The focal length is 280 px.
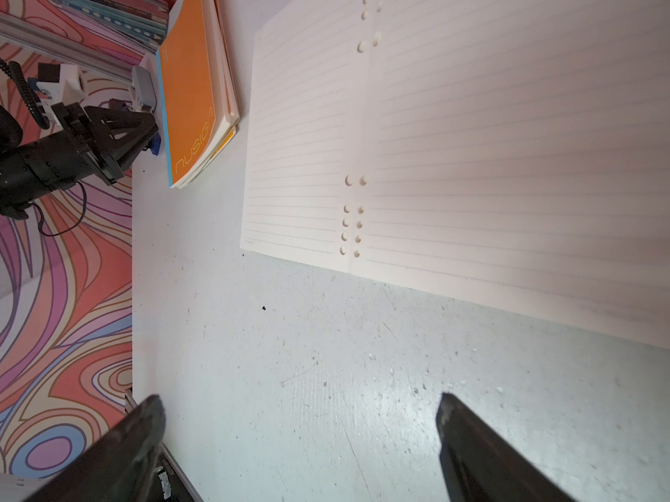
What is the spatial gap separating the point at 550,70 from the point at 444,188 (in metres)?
0.06

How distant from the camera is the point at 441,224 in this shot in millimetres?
169

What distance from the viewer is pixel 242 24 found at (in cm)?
30.9

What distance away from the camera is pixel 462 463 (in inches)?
3.42

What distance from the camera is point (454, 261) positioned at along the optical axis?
16.4 centimetres

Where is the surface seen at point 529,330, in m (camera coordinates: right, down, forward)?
(0.091, 0.035, 0.145)

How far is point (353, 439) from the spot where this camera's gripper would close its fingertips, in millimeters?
142

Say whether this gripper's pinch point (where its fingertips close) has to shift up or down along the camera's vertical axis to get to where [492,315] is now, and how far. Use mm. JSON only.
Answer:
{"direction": "up", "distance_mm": 20}

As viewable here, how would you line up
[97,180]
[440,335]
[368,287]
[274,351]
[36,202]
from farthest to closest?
[97,180] > [36,202] > [274,351] > [368,287] > [440,335]

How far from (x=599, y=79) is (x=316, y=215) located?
0.17 meters

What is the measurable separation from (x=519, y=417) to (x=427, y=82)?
174mm

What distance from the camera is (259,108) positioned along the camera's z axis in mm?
284

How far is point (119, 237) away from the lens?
2.068ft

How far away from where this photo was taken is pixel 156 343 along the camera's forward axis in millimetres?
488

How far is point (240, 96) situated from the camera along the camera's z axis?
0.31 m

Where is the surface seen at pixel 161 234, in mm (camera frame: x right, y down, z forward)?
(-313, -29, 475)

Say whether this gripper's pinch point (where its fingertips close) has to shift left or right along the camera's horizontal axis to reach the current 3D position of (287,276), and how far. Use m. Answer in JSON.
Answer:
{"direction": "left", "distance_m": 0.035}

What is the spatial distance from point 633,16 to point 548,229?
0.08m

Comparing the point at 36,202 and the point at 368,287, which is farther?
the point at 36,202

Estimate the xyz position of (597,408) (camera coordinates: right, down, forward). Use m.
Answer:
(0.109, 0.062, 0.131)

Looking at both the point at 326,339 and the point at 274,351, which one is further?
the point at 274,351

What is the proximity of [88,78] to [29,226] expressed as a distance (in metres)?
0.34

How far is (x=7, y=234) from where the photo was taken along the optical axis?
0.49 m

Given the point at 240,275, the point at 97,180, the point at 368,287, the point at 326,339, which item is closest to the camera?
the point at 368,287

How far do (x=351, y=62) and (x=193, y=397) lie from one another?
1.414ft

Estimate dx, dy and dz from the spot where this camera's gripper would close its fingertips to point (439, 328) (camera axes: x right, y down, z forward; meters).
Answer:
(0.070, -0.009, 0.076)

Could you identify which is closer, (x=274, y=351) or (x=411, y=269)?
(x=411, y=269)
